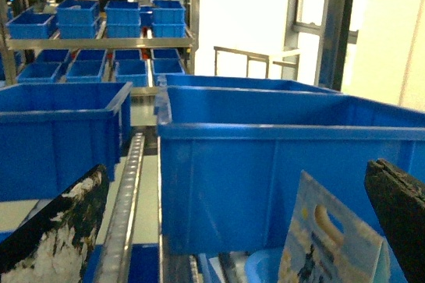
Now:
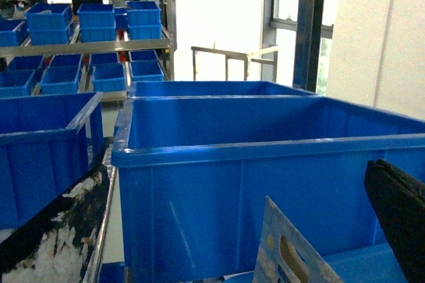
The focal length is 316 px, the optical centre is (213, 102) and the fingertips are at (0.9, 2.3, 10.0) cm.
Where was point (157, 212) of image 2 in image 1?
[195, 185]
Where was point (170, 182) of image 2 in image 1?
[208, 157]
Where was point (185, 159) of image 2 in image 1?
[224, 135]
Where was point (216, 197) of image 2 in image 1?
[250, 174]
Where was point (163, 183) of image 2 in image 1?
[202, 157]
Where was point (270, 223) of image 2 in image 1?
[305, 195]
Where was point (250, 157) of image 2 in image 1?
[284, 138]
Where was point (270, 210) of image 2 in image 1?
[306, 183]
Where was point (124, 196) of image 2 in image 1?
[165, 167]
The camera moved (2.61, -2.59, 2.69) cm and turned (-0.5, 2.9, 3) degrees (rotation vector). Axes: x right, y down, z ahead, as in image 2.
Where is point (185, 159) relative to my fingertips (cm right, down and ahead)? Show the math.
Match in image 1: (224, 135)
Lens distortion: small
With the camera's turn undone = (224, 135) rotated by (0.5, -2.9, -3) degrees = (210, 132)
Parallax in y = 132 - 159 = -27 px
Pixels from centre = 132 - 102 = 30 px
Depth = (focal length * move down - pixels from centre * move ahead) / parallax = (316 * (-2.59) - 30 * 2.69) / (-27) = (-818.44 - 80.7) / (-27) = -899.14 / (-27) = 33.3 cm
Right of the camera = (x - centre x) * depth / focal length = (185 - 213) * 33.3 / 316 = -3.0 cm
Down from the camera = (y - centre y) * depth / focal length = (159 - 102) * 33.3 / 316 = 6.0 cm
Offset = (right, down, depth) - fingertips = (-3.0, 6.0, 33.3) - (0.9, 2.3, 10.0) = (-3.9, 3.7, 23.3) cm
Between the fingers? no
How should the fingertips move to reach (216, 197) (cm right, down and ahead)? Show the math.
Match in image 1: (250, 174)
Lens distortion: small
With the camera's turn undone = (250, 174) rotated by (0.5, -2.9, -3) degrees = (237, 169)
Parallax in y = 169 - 197 = -28 px
Pixels from centre = 169 - 102 = 67 px
Depth = (focal length * move down - pixels from centre * move ahead) / parallax = (316 * (-2.59) - 67 * 2.69) / (-28) = (-818.44 - 180.23) / (-28) = -998.67 / (-28) = 35.7 cm
Right of the camera = (x - centre x) * depth / focal length = (216 - 213) * 35.7 / 316 = 0.3 cm
Down from the camera = (y - centre y) * depth / focal length = (197 - 102) * 35.7 / 316 = 10.7 cm
Offset = (right, down, depth) - fingertips = (0.3, 10.7, 35.7) - (0.9, 2.3, 10.0) = (-0.6, 8.4, 25.7) cm
Between the fingers? no
